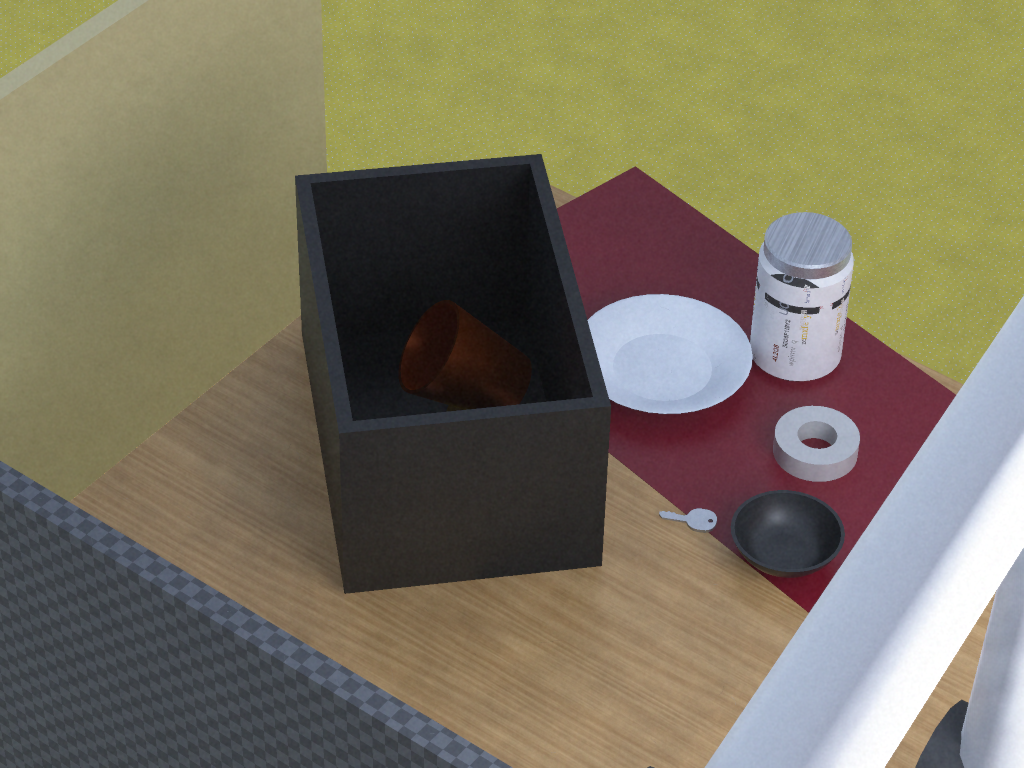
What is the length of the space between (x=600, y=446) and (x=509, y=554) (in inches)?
4.91

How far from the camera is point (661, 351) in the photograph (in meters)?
2.338

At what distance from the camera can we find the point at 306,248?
2181mm

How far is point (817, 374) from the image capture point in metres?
2.310

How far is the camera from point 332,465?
6.977 ft

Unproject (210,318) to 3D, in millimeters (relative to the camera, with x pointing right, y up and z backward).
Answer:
(-286, 62, -2658)

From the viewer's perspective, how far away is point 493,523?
2.110 m

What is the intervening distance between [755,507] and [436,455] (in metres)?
0.282

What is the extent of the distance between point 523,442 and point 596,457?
0.197ft

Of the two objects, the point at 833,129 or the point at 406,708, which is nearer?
the point at 406,708

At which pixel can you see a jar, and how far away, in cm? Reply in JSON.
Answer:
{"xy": [801, 296], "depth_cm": 224.9}

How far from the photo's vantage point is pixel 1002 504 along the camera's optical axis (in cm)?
138.5

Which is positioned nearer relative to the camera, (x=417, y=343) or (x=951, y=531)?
(x=951, y=531)

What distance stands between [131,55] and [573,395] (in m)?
0.524

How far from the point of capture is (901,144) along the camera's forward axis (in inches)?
155.58

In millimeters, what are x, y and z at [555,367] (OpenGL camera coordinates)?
(35, 13, -2224)

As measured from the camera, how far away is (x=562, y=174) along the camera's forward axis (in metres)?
3.888

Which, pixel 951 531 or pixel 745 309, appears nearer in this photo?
pixel 951 531
